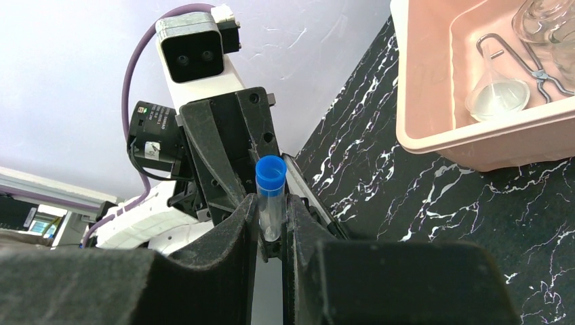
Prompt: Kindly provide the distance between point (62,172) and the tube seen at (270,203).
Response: ~27.6 in

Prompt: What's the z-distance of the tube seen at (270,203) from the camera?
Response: ~5.7 in

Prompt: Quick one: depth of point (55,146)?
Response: ~24.1 in

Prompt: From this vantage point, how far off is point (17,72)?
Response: ~20.9 in

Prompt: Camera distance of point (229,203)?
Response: ~8.3 in

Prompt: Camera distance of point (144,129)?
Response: ~10.7 in

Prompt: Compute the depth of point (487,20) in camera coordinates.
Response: ~17.3 in

